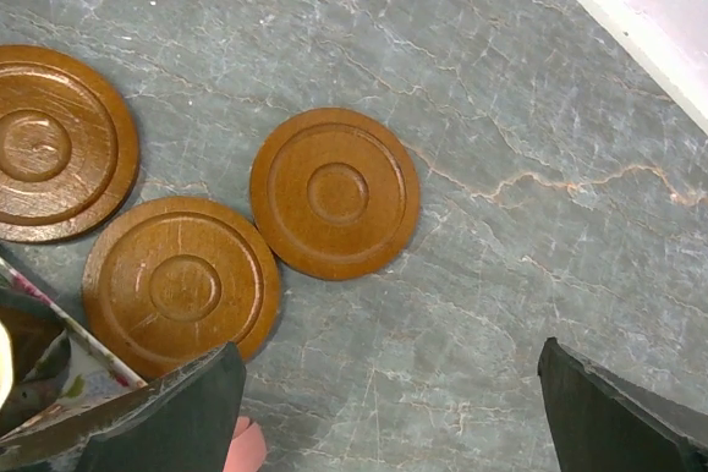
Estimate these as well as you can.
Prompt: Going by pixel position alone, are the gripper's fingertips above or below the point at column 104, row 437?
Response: above

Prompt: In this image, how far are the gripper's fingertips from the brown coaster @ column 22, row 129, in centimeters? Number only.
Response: 27.2

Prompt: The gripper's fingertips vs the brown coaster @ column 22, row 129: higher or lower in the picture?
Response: lower

